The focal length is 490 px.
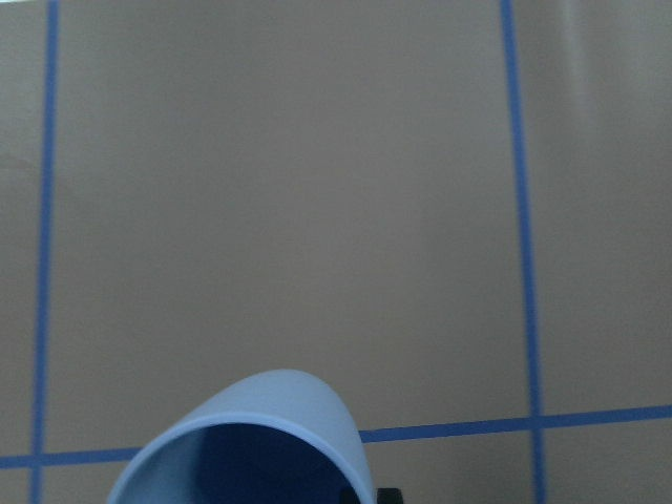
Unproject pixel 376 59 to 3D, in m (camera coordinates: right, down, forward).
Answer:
(0.035, -0.171, 0.427)

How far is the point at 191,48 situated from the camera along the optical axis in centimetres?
42.7

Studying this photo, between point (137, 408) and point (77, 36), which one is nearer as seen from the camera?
point (137, 408)

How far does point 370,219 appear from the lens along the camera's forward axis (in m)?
0.414

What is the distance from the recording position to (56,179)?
414 mm

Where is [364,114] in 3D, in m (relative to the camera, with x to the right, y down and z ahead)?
(0.024, -0.121, 0.422)

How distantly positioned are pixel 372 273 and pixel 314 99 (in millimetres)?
159

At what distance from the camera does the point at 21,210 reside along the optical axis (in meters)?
0.412

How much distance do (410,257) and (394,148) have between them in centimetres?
9.5

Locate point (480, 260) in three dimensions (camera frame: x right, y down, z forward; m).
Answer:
(0.121, 0.005, 0.410)

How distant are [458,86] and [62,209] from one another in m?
0.354

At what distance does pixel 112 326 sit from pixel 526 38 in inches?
16.98

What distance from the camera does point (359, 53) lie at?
16.81 inches

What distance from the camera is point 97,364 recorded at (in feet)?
1.311

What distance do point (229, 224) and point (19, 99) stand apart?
0.214m

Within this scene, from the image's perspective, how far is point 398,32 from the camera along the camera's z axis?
0.429 meters

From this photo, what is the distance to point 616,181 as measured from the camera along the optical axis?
415mm

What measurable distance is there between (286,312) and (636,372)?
293 mm

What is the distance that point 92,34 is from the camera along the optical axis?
1.402ft
